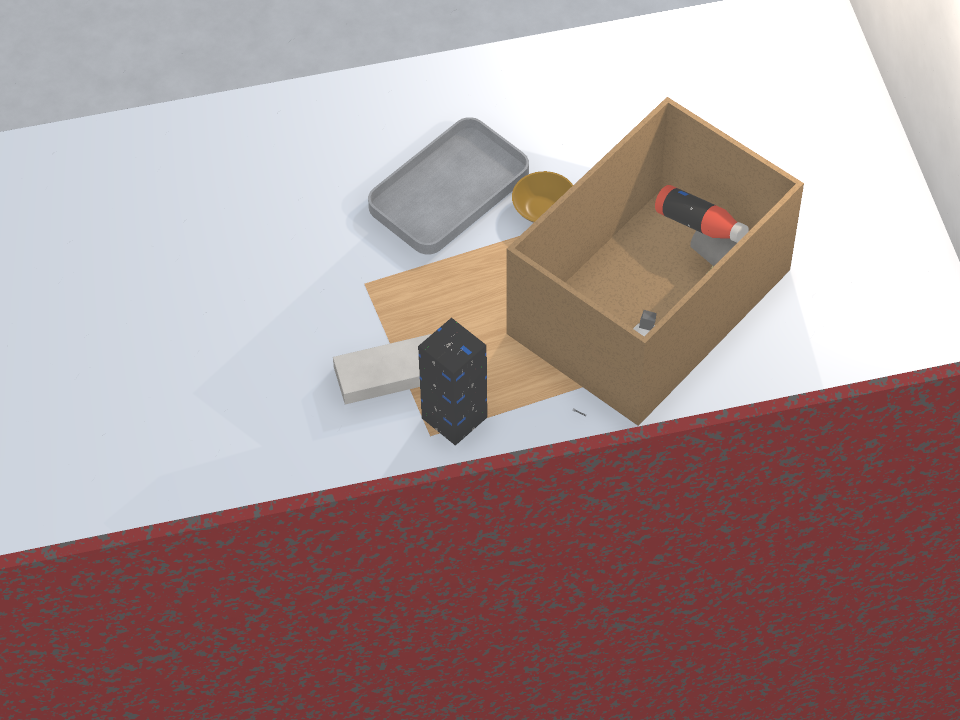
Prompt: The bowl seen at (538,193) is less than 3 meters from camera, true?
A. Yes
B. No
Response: B

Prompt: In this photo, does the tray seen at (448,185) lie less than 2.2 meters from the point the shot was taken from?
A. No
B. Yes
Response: A

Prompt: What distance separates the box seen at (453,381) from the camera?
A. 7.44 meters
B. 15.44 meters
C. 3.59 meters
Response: C

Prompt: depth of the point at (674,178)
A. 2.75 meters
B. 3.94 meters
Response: B

